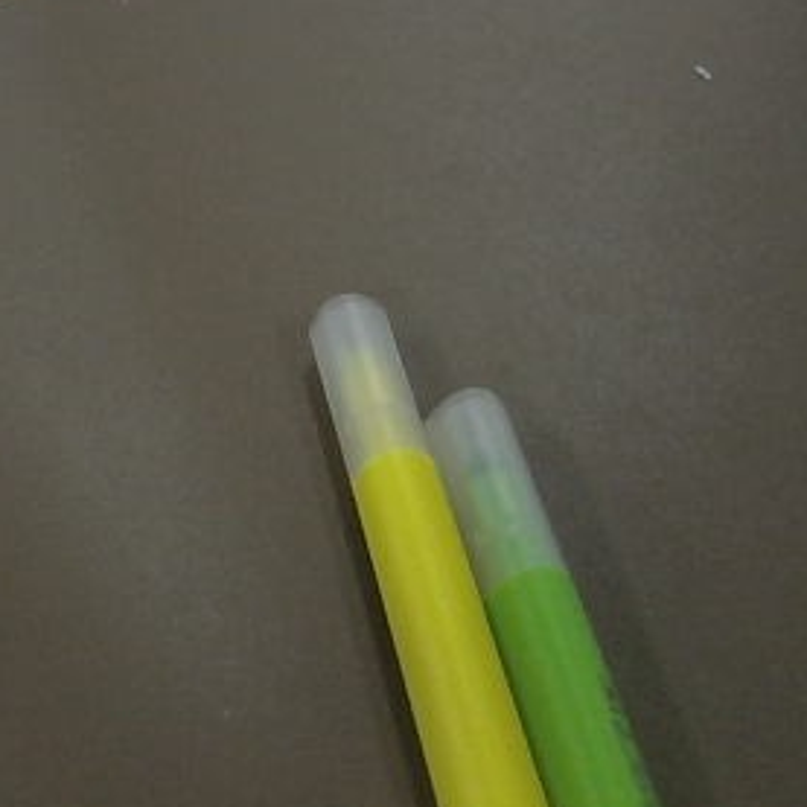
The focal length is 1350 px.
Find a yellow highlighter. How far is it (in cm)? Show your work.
Position in the image: (490, 802)
Opposite edges: (387, 617), (476, 589)
Size in the image = sqrt((476 - 387)^2 + (617 - 589)^2) = 93 px
Real size ≈ 1.5 cm
Depth = focal length * real size / size in the image = 1350 * 1.5 / 93 = 21.8 cm
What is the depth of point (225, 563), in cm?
24.1
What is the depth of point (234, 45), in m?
0.333
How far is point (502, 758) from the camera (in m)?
0.204
